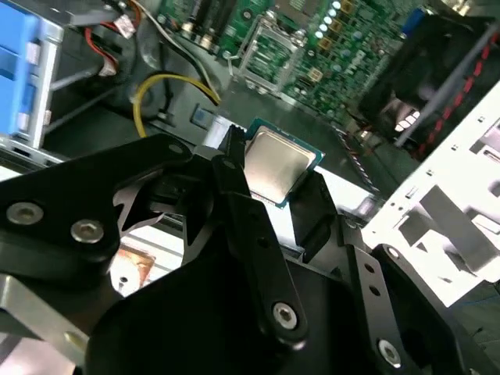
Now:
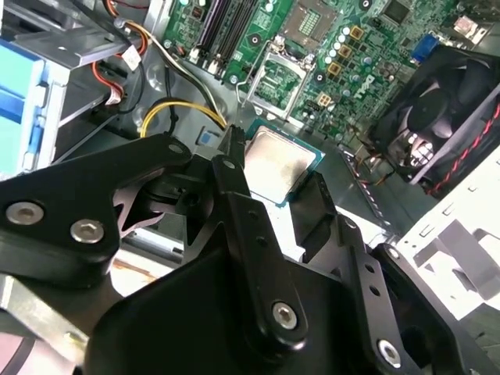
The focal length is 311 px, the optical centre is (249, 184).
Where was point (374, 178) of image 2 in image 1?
[364, 150]
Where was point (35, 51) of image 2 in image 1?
[29, 8]
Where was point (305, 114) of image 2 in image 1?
[296, 90]
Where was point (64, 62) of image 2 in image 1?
[56, 19]
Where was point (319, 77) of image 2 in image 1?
[311, 53]
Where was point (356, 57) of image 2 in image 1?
[347, 32]
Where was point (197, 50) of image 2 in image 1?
[190, 24]
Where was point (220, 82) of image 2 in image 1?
[214, 58]
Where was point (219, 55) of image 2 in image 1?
[212, 30]
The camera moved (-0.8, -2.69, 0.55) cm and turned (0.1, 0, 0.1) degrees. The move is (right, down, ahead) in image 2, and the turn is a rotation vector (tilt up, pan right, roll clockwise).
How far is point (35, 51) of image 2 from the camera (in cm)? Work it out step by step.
Match in image 1: (29, 8)
Lens distortion: small
Without the rotation = (29, 8) rotated by (-0.1, 0, -0.1) degrees = (29, 9)
Parallax in y = 9 - 51 = -42 px
Pixels from centre = 9 - 184 = -175 px
Depth = (focal length × move down - pixels from centre × move ahead) / parallax = (311 × (-2.69) - (-175) × 0.55) / (-42) = (-836.59 - (-96.25)) / (-42) = -740.34 / (-42) = 17.6 cm
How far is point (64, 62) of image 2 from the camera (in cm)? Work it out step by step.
Match in image 1: (56, 19)
Lens distortion: small
Without the rotation = (56, 19) rotated by (-0.1, 0, -0.1) degrees = (56, 20)
Parallax in y = 20 - 62 = -42 px
Pixels from centre = 20 - 184 = -164 px
Depth = (focal length × move down - pixels from centre × move ahead) / parallax = (311 × (-2.69) - (-164) × 0.55) / (-42) = (-836.59 - (-90.2)) / (-42) = -746.39 / (-42) = 17.8 cm
